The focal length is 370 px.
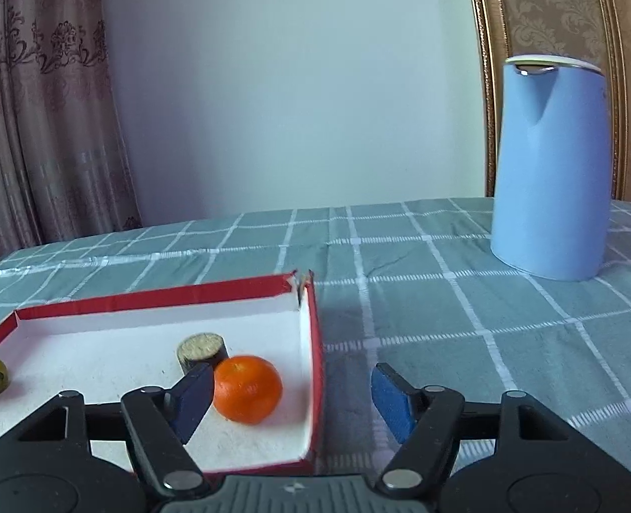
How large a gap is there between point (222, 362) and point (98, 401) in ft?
0.360

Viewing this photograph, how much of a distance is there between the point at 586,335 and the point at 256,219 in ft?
1.609

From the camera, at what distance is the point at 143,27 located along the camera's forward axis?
1023 millimetres

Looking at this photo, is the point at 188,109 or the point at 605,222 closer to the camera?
the point at 605,222

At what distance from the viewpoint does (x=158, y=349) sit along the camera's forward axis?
0.281 metres

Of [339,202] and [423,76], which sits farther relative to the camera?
[339,202]

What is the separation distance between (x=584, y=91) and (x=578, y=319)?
0.708ft

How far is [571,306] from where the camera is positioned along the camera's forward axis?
0.920ft

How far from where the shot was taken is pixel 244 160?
1.139 metres

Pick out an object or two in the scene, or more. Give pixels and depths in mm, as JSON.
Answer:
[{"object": "shallow red cardboard box", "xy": [316, 348], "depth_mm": 222}, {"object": "glossy round orange", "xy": [249, 388], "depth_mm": 197}]

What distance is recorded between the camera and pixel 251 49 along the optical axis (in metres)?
0.986

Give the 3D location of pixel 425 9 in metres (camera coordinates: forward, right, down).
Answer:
(0.809, 0.303, -0.662)

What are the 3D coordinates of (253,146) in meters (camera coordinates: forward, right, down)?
(1.111, -0.189, -0.343)

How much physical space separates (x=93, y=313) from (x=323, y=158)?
0.863m

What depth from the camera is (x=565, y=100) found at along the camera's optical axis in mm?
275

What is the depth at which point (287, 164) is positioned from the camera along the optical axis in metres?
1.106

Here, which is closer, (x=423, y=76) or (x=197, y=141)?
(x=423, y=76)

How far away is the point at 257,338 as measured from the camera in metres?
0.286
